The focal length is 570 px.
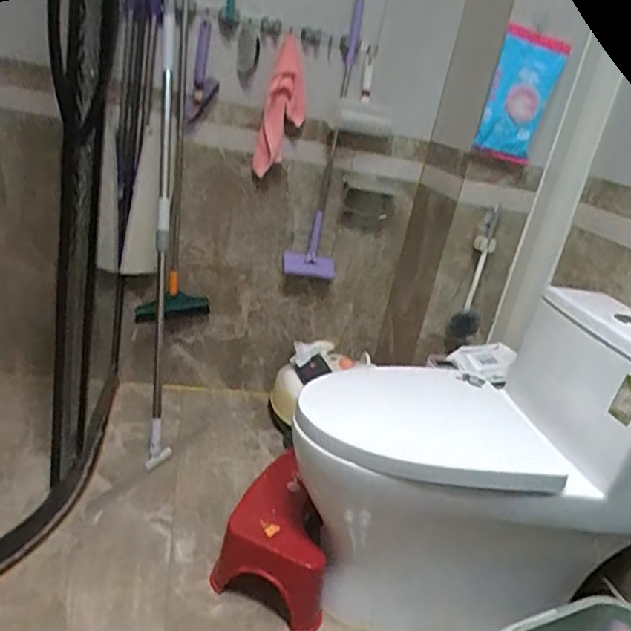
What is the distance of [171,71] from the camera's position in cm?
127.4

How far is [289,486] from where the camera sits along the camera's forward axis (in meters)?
1.273

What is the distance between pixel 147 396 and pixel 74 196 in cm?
99.5

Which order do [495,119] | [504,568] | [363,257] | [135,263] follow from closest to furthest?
[504,568] → [495,119] → [135,263] → [363,257]

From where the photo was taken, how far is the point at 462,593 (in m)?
1.142

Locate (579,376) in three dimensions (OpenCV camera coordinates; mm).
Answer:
(586, 136, 1267)

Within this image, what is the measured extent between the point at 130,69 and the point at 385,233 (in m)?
0.843

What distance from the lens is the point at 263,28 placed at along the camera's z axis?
134.8 centimetres

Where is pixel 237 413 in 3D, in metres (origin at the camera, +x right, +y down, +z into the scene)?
(-0.245, 0.308, 1.786)

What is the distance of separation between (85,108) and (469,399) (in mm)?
951

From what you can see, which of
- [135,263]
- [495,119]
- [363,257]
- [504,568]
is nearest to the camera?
[504,568]

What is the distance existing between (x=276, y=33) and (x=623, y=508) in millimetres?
1260

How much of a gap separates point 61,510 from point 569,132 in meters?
1.459

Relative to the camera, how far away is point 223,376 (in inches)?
73.77

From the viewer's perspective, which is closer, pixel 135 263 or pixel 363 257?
pixel 135 263

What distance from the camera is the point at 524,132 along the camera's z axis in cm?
134.2

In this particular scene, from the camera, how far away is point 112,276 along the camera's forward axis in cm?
154.2

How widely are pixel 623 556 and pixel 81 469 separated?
1.222 m

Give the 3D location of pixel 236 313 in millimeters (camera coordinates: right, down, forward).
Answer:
(-250, -6, 1802)

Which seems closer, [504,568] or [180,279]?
[504,568]

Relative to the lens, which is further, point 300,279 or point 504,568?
point 300,279

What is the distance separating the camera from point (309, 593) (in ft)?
3.710

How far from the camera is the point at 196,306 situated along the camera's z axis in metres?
1.761
